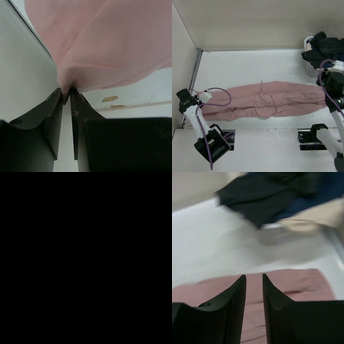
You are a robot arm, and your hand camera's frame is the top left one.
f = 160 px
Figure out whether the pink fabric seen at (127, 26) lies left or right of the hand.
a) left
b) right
b
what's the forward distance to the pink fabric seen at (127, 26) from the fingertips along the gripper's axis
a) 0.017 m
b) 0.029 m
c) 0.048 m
b
